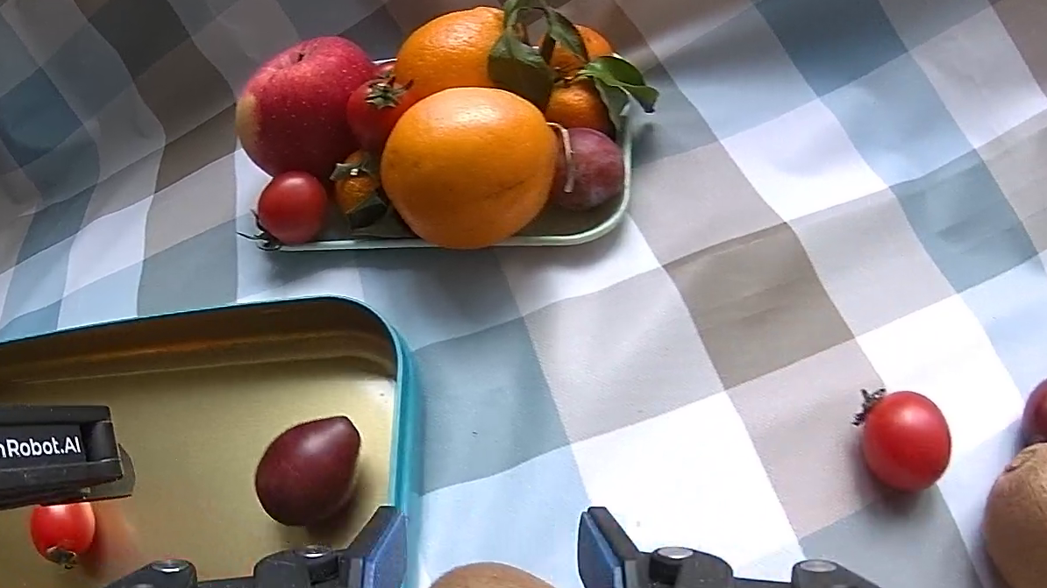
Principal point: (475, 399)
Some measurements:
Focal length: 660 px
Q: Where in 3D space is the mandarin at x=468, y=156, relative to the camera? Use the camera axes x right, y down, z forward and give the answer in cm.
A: -0.8, -7.5, 22.1
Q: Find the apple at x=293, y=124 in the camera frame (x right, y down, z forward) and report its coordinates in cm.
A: -8.5, -10.6, 25.9
